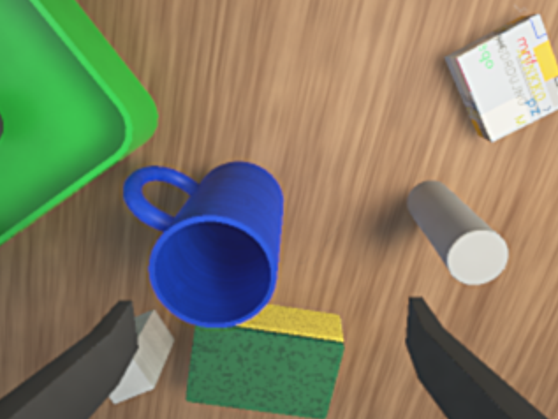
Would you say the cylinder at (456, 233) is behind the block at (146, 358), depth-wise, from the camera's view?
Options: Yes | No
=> No
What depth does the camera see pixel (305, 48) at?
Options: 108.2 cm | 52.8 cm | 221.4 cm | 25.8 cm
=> 25.8 cm
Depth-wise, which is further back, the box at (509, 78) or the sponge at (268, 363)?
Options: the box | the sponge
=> the sponge
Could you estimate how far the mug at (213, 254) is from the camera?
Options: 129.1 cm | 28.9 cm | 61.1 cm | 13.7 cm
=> 28.9 cm
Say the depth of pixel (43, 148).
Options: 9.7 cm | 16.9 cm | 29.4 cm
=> 29.4 cm
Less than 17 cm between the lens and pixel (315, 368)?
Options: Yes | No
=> No
